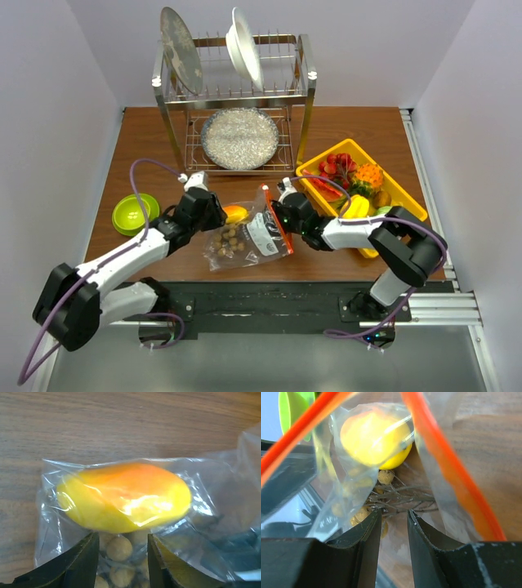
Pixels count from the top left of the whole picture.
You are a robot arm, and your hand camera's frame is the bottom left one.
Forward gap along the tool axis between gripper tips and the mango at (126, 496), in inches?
1.3 inches
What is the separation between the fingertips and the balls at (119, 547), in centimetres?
6.1 centimetres
